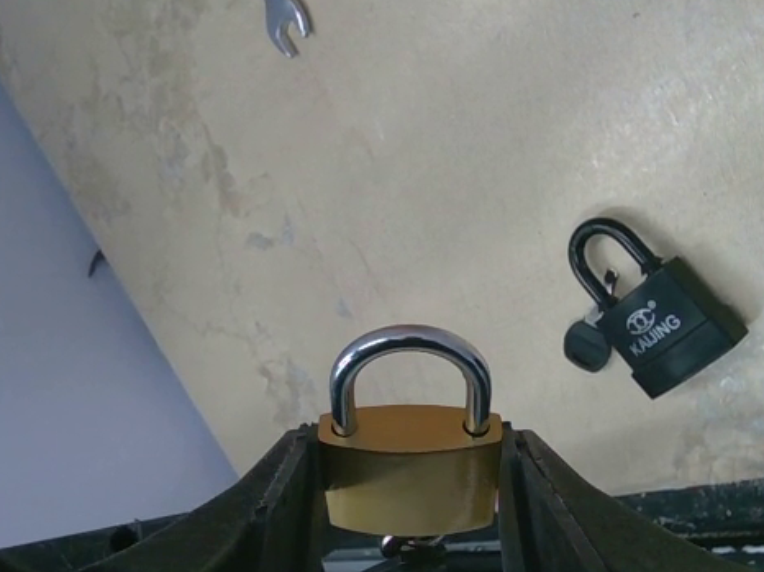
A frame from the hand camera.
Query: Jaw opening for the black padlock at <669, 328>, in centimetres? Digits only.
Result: 5.1
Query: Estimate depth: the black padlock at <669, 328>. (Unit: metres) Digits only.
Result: 0.323
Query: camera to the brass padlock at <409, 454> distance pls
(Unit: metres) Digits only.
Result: 0.141
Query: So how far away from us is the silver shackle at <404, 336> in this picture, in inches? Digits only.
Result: 5.6
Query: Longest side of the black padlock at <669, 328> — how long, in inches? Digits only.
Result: 3.4
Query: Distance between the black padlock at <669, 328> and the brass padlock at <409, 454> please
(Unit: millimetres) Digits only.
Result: 217
